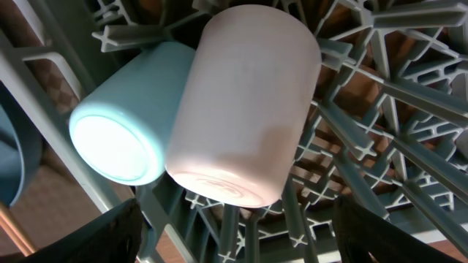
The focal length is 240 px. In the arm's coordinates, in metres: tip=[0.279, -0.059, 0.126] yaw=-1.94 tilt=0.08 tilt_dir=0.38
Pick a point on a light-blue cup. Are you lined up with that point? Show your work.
Light-blue cup: pixel (122, 117)
Going straight down, the gripper lands at: (233, 195)
Offset right in the picture ≈ -0.056 m
Offset up in the picture ≈ 0.031 m
Picture right, in the arm's axes = (cos(yaw), sin(yaw)) = (cos(-1.94), sin(-1.94)) = (-0.361, -0.933)
Picture up, in the arm's axes = (-sin(yaw), cos(yaw)) = (0.933, -0.361)
Move = offset right · picture right + offset up · picture up = -0.056 · (-0.361, -0.933) + 0.031 · (0.933, -0.361) = (0.049, 0.041) m
Target = tip + move = (0.279, -0.059) + (0.049, 0.041) = (0.328, -0.018) m
Length of the move = √(0.049² + 0.041²) = 0.064 m
Lined up (within 0.02 m)? 0.064 ≥ 0.02, so no
